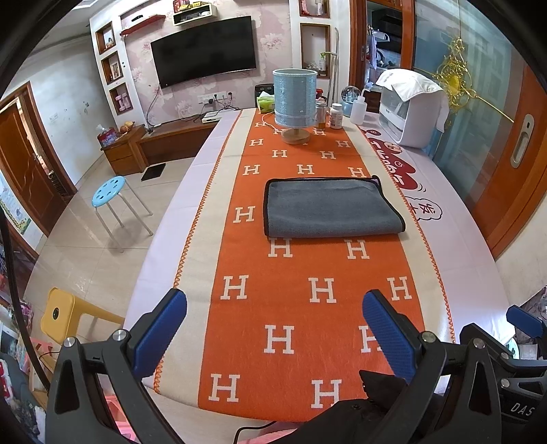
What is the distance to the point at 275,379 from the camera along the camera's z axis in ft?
0.820

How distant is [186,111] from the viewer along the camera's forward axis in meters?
2.037

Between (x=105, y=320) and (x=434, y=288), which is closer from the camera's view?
(x=434, y=288)

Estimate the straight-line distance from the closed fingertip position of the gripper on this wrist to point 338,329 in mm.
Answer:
226

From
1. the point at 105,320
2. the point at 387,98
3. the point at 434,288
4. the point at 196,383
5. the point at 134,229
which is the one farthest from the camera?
the point at 134,229

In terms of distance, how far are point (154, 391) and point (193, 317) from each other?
16.0cm

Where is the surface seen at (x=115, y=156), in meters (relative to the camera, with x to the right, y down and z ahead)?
(-1.886, -0.905, 1.881)

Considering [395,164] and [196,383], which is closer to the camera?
[196,383]

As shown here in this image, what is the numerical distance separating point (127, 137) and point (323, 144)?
2.244 metres

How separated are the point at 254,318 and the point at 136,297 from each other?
9.53 inches

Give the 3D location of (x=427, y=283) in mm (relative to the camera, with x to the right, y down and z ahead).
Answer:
(302, 102, 320)

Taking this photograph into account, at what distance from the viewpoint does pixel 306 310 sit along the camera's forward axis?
0.319 metres

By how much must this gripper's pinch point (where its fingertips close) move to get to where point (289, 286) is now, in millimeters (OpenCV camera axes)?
(30, 59, 218)

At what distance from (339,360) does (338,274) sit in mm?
150

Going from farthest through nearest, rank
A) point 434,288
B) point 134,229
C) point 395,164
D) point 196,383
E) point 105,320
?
point 134,229 > point 105,320 > point 395,164 > point 434,288 > point 196,383

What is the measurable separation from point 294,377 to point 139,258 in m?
1.493

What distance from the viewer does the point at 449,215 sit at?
1.401 feet

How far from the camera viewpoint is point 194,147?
204.2 cm

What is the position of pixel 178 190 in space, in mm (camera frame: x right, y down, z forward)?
(-265, -118, 546)

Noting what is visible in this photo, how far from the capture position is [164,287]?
1.165ft

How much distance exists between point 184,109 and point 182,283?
2417 millimetres

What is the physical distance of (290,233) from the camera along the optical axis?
1.311ft

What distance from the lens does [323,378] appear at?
246mm

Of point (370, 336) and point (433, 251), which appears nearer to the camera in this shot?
point (370, 336)

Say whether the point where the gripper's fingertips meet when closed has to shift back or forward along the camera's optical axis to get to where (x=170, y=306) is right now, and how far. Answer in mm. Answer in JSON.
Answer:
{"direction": "back", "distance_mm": 41}

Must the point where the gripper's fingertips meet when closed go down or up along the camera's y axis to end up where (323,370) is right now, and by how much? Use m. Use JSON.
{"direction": "down", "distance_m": 0.170}

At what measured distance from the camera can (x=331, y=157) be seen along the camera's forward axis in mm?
600
